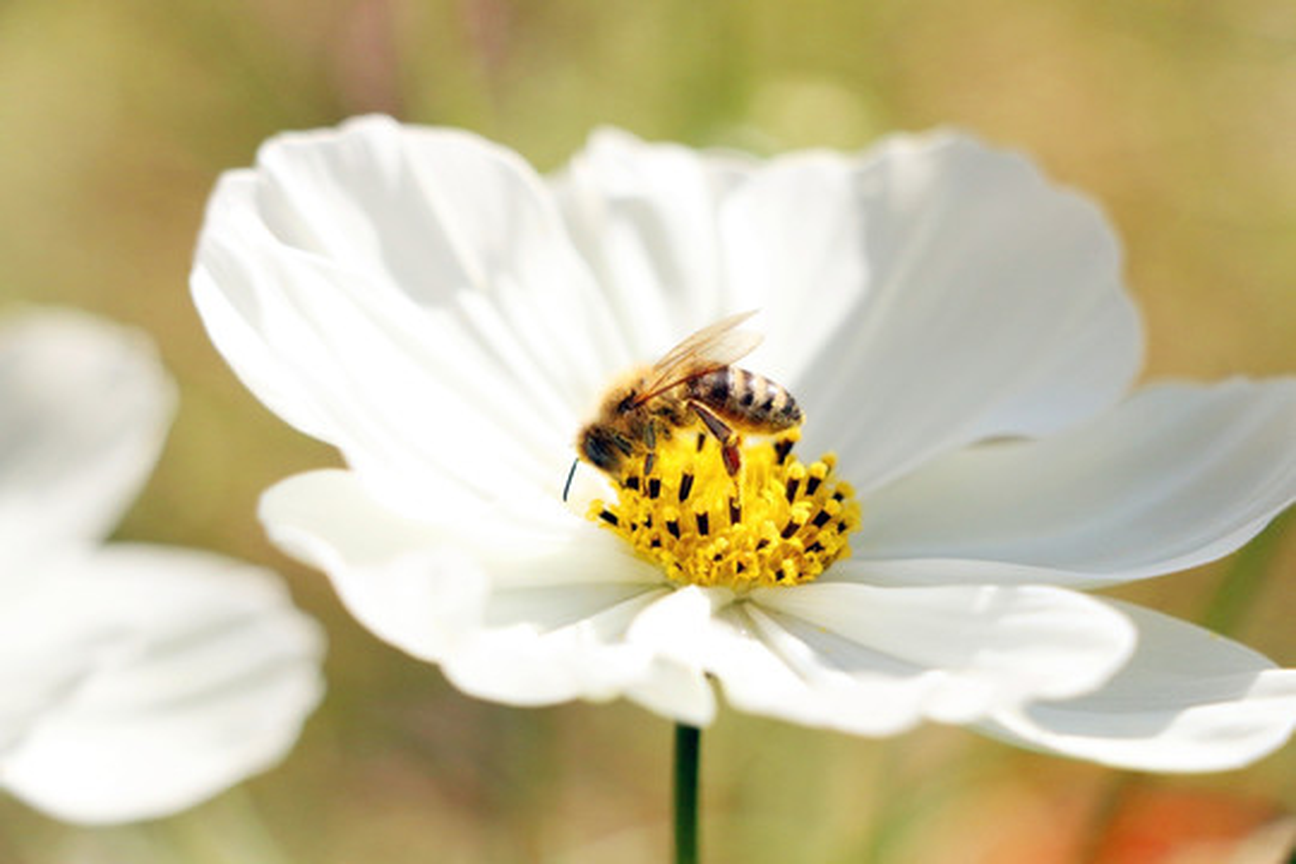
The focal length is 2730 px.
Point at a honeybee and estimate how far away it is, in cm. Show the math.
Position in the image: (690, 402)
Edges: (577, 438), (778, 385)
Size in the image = √((778 − 577)² + (438 − 385)²) = 208 px
Real size ≈ 1.2 cm
Distance = focal length × real size ÷ size in the image = 2730 × 1.2 ÷ 208 = 15.8 cm
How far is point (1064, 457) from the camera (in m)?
0.17
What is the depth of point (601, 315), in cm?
16.9
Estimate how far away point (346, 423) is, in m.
0.15
